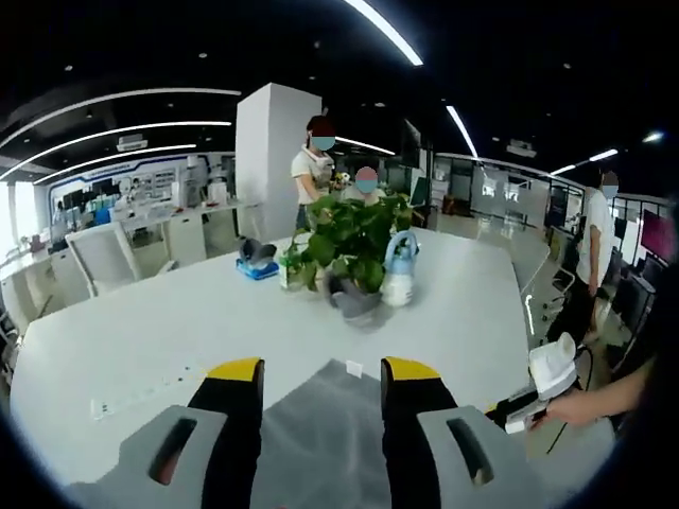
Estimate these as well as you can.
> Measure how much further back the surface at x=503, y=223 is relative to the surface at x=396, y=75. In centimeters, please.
The surface at x=503, y=223 is farther from the camera than the surface at x=396, y=75 by 239.3 cm.
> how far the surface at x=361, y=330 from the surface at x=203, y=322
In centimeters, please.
The direct distance between the surface at x=361, y=330 and the surface at x=203, y=322 works out to 40.0 cm.
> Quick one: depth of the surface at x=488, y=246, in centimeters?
The surface at x=488, y=246 sits 122.8 cm from the camera.
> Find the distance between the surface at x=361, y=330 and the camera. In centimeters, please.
The distance from the camera to the surface at x=361, y=330 is 51.1 cm.
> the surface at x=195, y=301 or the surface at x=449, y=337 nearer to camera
Between the surface at x=195, y=301 and the surface at x=449, y=337, the one more in the foreground is the surface at x=449, y=337.
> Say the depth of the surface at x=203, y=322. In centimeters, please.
From the lens, the surface at x=203, y=322 is about 49.4 cm away.
